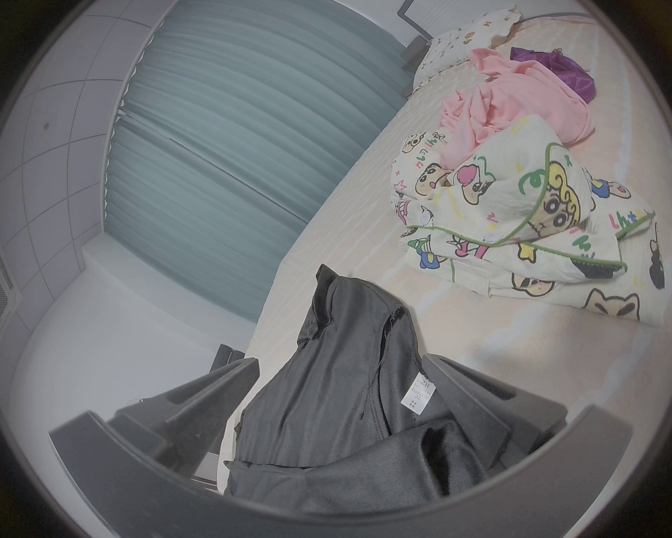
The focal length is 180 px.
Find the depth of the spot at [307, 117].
110.8 centimeters

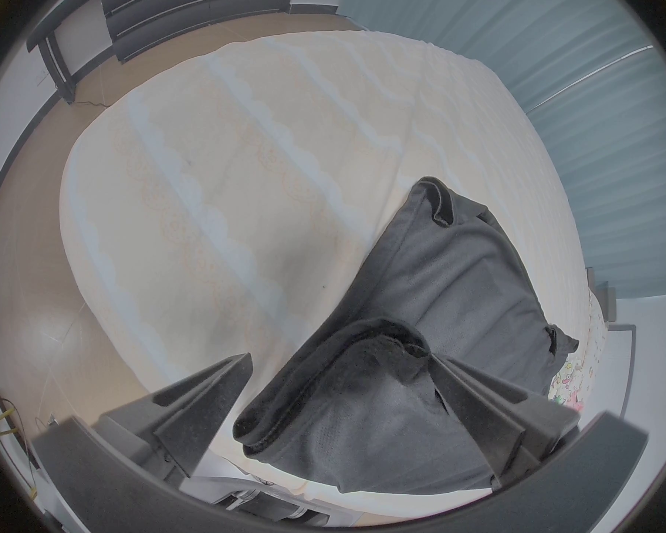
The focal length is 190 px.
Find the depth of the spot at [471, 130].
22.4 centimeters

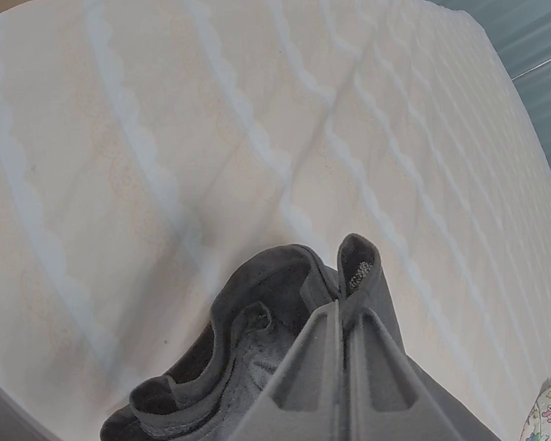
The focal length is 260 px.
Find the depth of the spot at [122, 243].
14.6 centimeters

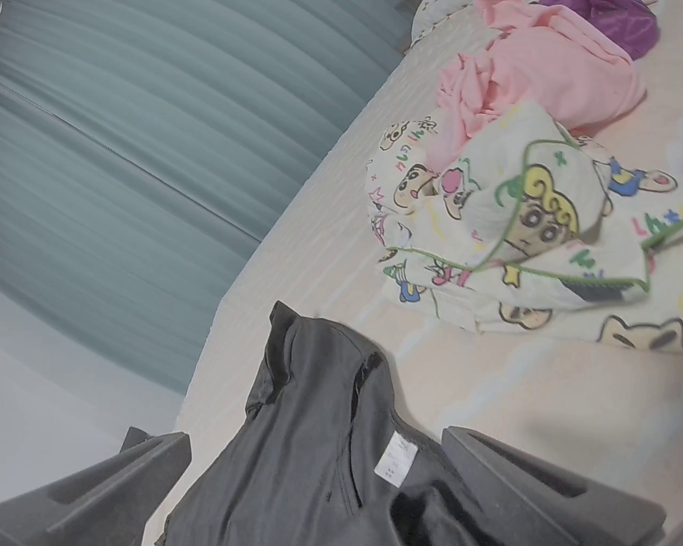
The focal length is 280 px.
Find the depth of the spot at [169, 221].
148.8 centimeters

